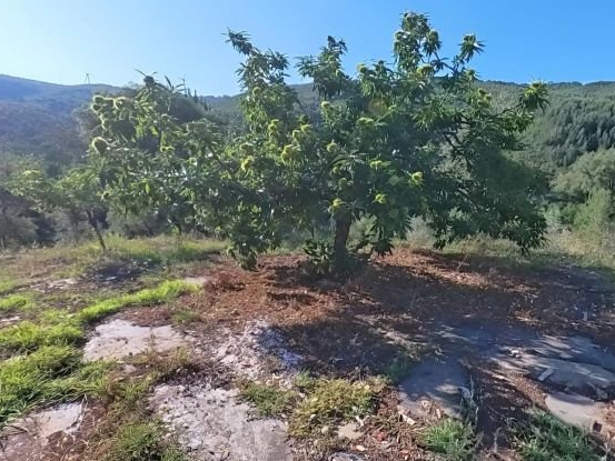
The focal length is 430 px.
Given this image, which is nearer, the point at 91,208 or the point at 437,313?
the point at 437,313

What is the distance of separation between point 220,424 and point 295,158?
2.17 metres

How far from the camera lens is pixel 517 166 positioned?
15.1 ft

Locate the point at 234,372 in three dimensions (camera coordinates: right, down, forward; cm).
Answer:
(-49, 99, 311)

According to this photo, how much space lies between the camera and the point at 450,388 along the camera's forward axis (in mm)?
2700

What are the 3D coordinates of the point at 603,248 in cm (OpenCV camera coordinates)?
(522, 31, 700)

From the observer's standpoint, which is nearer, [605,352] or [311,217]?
[605,352]

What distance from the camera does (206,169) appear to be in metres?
4.10

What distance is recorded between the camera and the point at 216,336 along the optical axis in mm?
3750

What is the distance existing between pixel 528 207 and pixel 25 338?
4.85 m

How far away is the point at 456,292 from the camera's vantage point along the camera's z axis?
4567mm

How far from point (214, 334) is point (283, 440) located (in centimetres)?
159

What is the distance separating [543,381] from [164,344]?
112 inches

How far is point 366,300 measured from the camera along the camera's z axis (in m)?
4.44

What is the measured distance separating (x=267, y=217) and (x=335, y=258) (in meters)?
1.16

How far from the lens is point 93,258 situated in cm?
778

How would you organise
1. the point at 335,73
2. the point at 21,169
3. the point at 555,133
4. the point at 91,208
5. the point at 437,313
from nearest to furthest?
the point at 437,313
the point at 335,73
the point at 91,208
the point at 21,169
the point at 555,133

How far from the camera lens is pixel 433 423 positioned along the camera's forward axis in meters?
2.35

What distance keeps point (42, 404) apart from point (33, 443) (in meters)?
0.39

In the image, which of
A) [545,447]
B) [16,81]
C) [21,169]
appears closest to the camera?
[545,447]

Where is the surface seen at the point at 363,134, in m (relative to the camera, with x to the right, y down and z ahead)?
(0.53, -0.87, 3.92)

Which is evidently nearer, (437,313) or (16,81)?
(437,313)

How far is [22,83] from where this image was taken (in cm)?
8615
